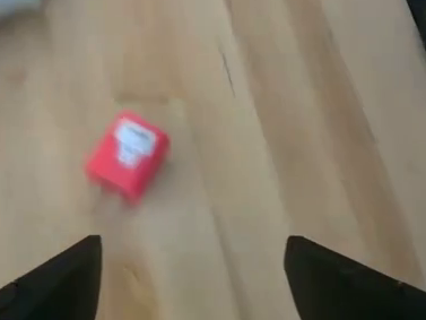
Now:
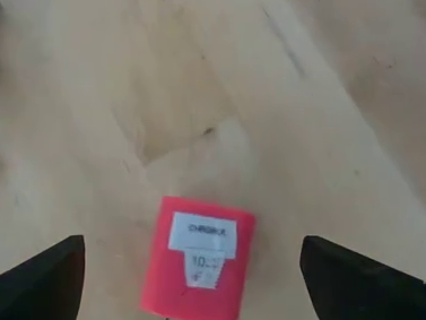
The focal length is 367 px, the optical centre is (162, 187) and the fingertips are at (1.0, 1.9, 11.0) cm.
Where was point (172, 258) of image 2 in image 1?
[114, 142]
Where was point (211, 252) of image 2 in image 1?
[137, 147]
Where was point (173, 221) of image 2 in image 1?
[121, 123]
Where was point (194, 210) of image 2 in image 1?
[135, 122]
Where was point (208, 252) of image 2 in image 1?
[135, 146]
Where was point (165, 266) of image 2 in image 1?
[109, 145]
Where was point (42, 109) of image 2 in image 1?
[64, 51]
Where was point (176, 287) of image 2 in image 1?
[111, 159]
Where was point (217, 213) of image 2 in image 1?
[148, 128]
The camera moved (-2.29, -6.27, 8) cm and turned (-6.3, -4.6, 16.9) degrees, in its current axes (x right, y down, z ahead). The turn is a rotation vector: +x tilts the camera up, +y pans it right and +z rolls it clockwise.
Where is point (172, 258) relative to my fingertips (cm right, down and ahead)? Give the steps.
In image 1: (114, 142)
Lens distortion: small
Without the rotation = (114, 142) rotated by (6.3, 4.6, -16.9) degrees = (126, 113)
Shift in y = 113 - 258 = -145 px
Pixels from centre = 113 - 187 = -74 px
Depth = (focal length × move down - pixels from centre × move ahead) / shift = (367 × (-6.27) - (-74) × 8) / (-145) = (-2301.09 - (-592)) / (-145) = -1709.09 / (-145) = 11.8 cm
Right of the camera = (x - centre x) × depth / focal length = (172 - 162) × 11.8 / 367 = 0.3 cm
Down from the camera = (y - centre y) × depth / focal length = (258 - 187) × 11.8 / 367 = 2.3 cm
Offset = (right, down, depth) - fingertips = (0.3, 2.3, 11.8) - (1.0, 1.9, 11.0) = (-0.7, 0.4, 0.8) cm
Would the fingertips close on that exact spot? maybe
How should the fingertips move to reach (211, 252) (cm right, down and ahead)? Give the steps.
In image 1: (137, 147)
Lens distortion: small
Without the rotation = (137, 147) rotated by (6.3, 4.6, -16.9) degrees = (149, 111)
Shift in y = 111 - 252 = -141 px
Pixels from centre = 111 - 187 = -76 px
Depth = (focal length × move down - pixels from centre × move ahead) / shift = (367 × (-6.27) - (-76) × 8) / (-141) = (-2301.09 - (-608)) / (-141) = -1693.09 / (-141) = 12.0 cm
Right of the camera = (x - centre x) × depth / focal length = (211 - 162) × 12.0 / 367 = 1.6 cm
Down from the camera = (y - centre y) × depth / focal length = (252 - 187) × 12.0 / 367 = 2.1 cm
Offset = (right, down, depth) - fingertips = (1.6, 2.1, 12.0) - (1.0, 1.9, 11.0) = (0.6, 0.2, 1.0) cm
Would the fingertips close on that exact spot? maybe
